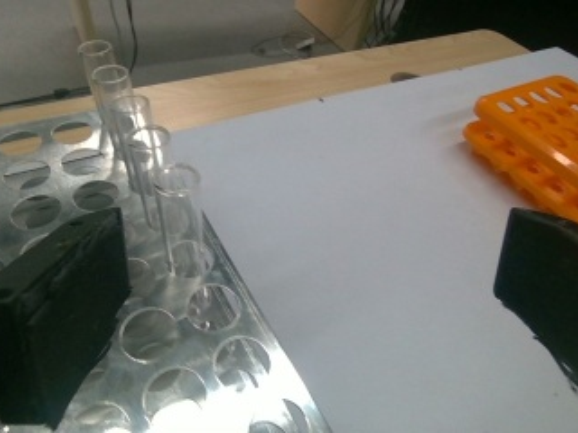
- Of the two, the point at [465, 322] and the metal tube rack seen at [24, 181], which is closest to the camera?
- The metal tube rack seen at [24, 181] is closer to the camera.
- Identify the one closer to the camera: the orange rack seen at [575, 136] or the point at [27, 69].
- Looks like the orange rack seen at [575, 136].
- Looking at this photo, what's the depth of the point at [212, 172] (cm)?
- About 29.1 cm from the camera.
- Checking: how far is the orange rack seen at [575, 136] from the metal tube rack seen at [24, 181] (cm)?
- About 37.5 cm apart.
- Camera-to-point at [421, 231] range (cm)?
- That's 28.5 cm.
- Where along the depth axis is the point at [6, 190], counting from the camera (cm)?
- It's about 16.0 cm away.
